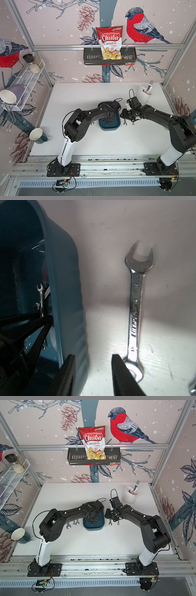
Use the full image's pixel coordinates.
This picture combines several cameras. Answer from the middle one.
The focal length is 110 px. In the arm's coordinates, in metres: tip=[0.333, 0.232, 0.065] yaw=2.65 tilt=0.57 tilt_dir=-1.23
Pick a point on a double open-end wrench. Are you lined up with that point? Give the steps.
Double open-end wrench: at (135, 305)
Spot straight below the gripper: (109, 336)
Offset right in the image: about 0.030 m
Offset up in the image: about 0.041 m
Image right, in the arm's axes = (cos(yaw), sin(yaw)) = (cos(2.65), sin(2.65)) = (-0.882, 0.472)
Image up, in the arm's axes = (-sin(yaw), cos(yaw)) = (-0.472, -0.882)
Move = offset right * image right + offset up * image up = 0.030 * (-0.882, 0.472) + 0.041 * (-0.472, -0.882) = (-0.046, -0.022) m
Goal = tip + move = (0.333, 0.232) + (-0.046, -0.022) = (0.287, 0.210) m
Length of the move = sqrt((-0.046)^2 + (-0.022)^2) = 0.051 m
Lined up (within 0.02 m)? 0.051 >= 0.02, so no
